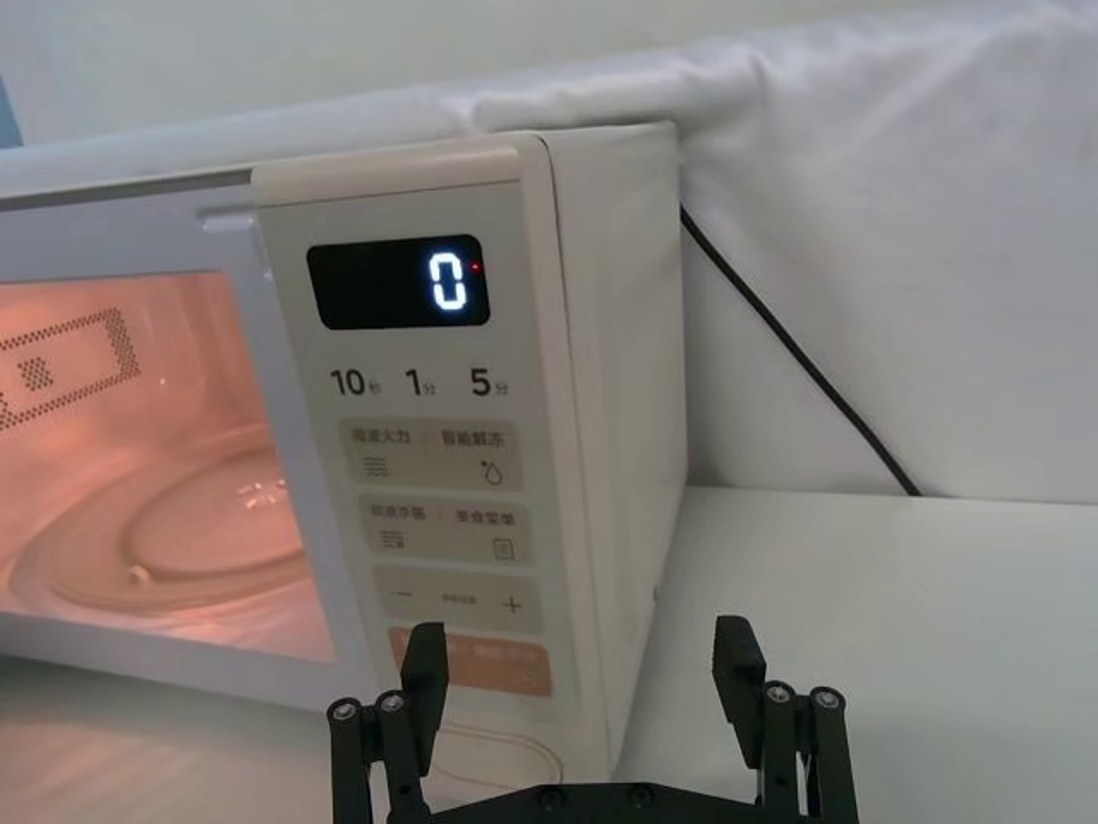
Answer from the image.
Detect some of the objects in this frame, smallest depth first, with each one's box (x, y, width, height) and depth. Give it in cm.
white cloth: [0, 0, 1098, 501], 38.9 cm
white microwave oven: [0, 124, 686, 667], 41.2 cm
glass turntable plate: [17, 426, 294, 187], 42.7 cm
black power cord: [681, 206, 242, 290], 44.3 cm

